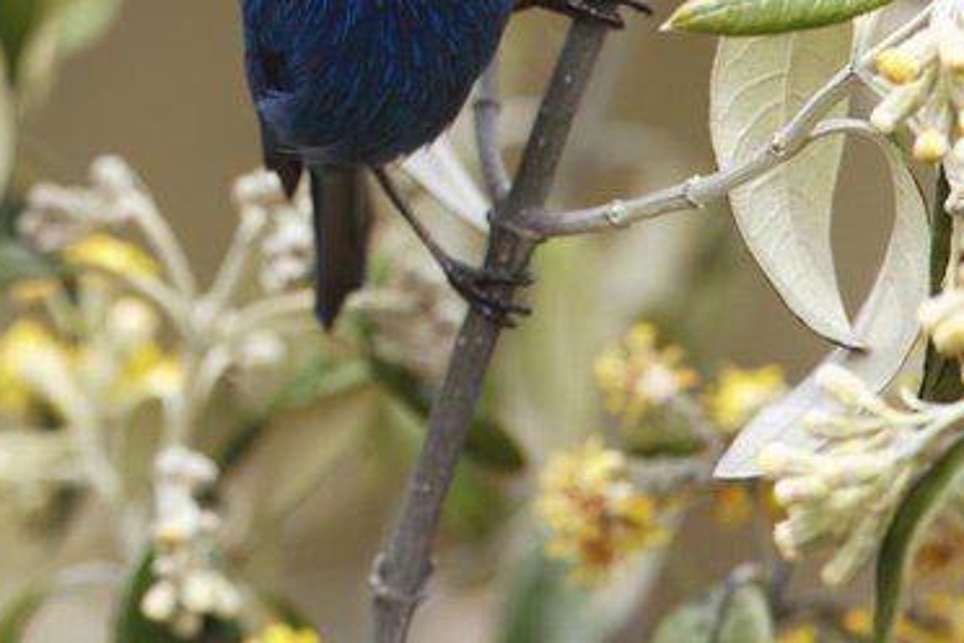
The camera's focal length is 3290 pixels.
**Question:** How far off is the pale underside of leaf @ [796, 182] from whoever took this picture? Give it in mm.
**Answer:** 551

